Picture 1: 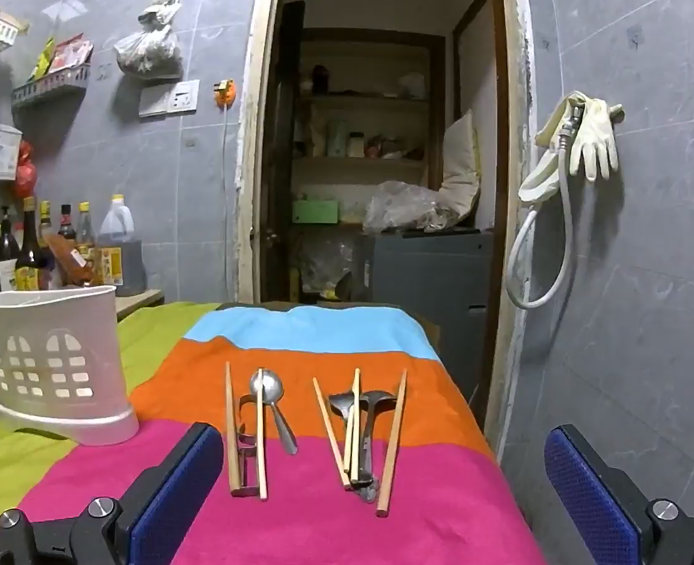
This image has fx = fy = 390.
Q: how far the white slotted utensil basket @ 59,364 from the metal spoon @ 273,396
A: 0.213 m.
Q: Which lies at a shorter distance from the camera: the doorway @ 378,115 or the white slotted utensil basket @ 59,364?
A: The white slotted utensil basket.
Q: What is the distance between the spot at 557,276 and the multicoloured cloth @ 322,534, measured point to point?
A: 0.958 m.
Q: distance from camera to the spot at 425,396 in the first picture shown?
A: 0.374 m.
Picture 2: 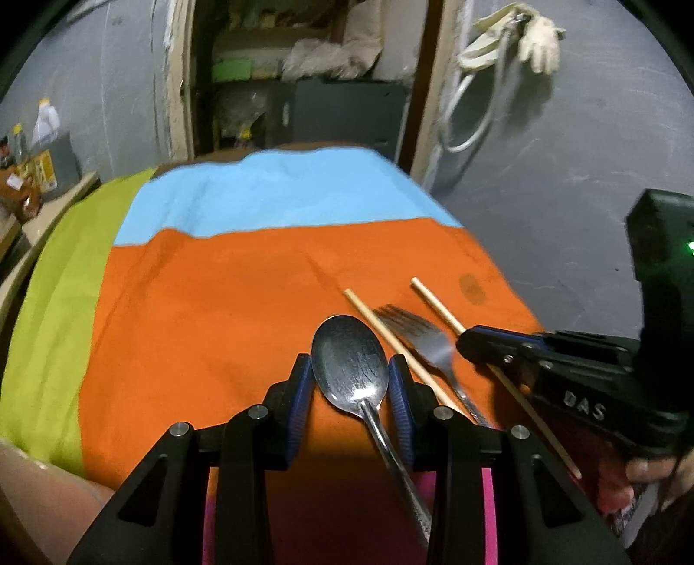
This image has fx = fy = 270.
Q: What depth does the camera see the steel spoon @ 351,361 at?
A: 0.119 m.
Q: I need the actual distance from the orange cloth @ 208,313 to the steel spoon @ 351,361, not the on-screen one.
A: 0.096 m.
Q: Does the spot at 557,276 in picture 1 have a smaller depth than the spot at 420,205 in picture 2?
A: No.
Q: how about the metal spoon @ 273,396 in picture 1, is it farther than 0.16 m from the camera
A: Yes.
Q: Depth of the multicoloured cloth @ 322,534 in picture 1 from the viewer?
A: 0.191 m.
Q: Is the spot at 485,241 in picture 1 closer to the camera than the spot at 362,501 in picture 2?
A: No.
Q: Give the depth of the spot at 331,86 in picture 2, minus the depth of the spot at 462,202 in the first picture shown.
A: -0.879 m.
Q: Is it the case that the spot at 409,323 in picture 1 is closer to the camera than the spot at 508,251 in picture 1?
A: Yes.
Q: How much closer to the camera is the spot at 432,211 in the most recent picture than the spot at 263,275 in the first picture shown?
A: 0.778 m.
